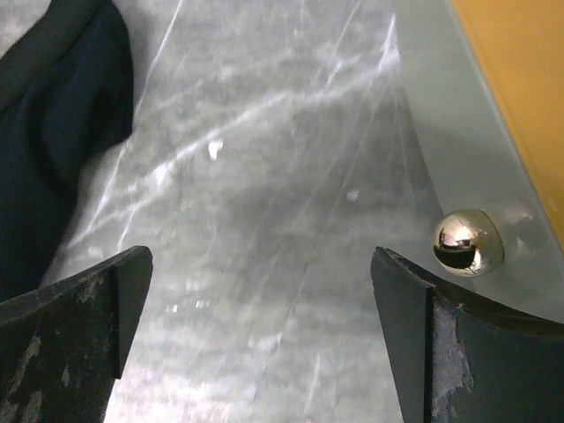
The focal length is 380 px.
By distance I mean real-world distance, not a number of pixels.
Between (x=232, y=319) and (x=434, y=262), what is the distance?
104 mm

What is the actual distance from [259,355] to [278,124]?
119 millimetres

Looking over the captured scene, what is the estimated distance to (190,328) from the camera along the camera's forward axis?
19.7cm

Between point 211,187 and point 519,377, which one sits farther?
point 211,187

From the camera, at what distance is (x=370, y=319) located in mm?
187

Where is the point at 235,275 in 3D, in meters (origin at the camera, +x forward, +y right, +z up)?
(0.197, -0.024, -0.033)

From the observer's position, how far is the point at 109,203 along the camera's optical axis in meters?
0.208

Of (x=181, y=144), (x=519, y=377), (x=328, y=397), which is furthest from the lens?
(x=181, y=144)

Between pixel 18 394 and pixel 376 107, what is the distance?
0.595 feet

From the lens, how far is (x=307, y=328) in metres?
0.190

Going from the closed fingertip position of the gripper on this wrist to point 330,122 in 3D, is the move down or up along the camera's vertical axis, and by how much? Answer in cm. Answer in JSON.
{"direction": "up", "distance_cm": 6.4}

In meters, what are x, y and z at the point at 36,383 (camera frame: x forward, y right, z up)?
(0.079, -0.052, -0.036)

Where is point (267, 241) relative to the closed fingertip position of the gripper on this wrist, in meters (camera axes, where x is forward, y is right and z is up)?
(0.047, 0.001, 0.003)

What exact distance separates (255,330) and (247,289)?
0.069 feet

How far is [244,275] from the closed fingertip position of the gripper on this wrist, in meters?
0.050

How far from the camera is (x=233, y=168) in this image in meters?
0.202

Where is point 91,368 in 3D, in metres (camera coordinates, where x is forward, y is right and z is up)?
(0.103, -0.052, -0.043)

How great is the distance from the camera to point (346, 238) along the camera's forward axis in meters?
0.192

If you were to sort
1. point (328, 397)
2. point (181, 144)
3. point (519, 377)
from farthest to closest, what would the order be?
point (181, 144), point (328, 397), point (519, 377)

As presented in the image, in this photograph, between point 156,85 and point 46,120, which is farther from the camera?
point 156,85

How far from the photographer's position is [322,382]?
0.612 ft

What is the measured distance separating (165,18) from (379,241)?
0.561 ft

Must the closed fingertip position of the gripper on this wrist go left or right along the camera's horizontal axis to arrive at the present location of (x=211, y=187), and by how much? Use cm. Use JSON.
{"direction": "left", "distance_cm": 2.9}

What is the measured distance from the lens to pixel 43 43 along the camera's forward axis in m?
0.208

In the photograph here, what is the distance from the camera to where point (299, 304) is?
0.628 ft

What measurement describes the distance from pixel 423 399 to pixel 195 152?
15.7 centimetres
